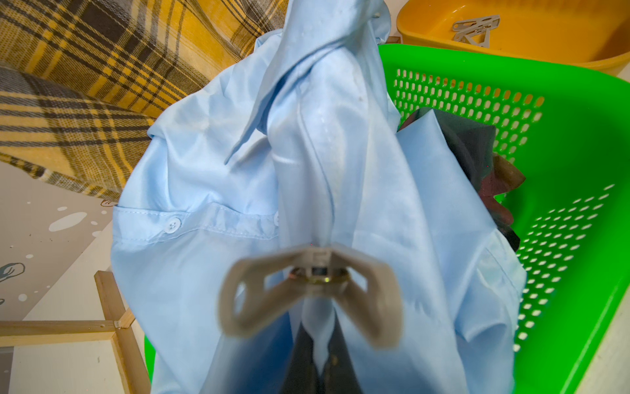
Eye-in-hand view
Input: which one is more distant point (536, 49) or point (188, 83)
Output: point (536, 49)
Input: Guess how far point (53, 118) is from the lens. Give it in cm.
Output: 13.3
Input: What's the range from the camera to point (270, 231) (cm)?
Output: 16.0
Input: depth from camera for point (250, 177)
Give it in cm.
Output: 17.1
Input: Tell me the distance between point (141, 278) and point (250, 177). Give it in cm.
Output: 9.5
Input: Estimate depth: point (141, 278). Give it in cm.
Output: 14.7
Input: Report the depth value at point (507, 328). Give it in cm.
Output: 9.4
